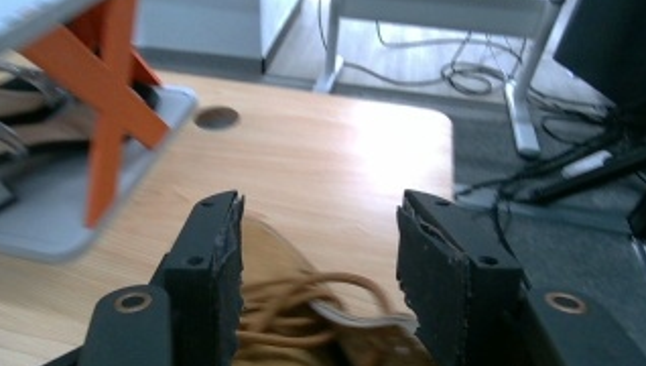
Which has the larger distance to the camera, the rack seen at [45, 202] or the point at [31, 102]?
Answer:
My answer is the point at [31, 102].
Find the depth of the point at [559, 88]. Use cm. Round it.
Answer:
Looks like 193cm.
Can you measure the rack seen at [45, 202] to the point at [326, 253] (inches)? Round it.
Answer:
roughly 9in
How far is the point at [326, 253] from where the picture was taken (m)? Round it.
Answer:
About 0.34m from the camera.
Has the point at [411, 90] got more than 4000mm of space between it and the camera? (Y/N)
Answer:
N
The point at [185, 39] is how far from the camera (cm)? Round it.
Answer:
It's about 183cm away.
